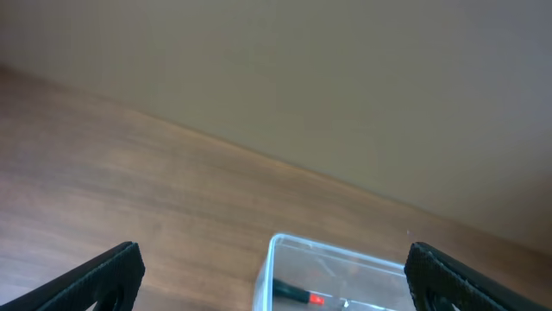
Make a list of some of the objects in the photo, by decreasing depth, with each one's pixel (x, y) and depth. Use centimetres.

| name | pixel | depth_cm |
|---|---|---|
| clear plastic container | [348, 280] | 43.0 |
| black and red marker | [280, 288] | 41.5 |

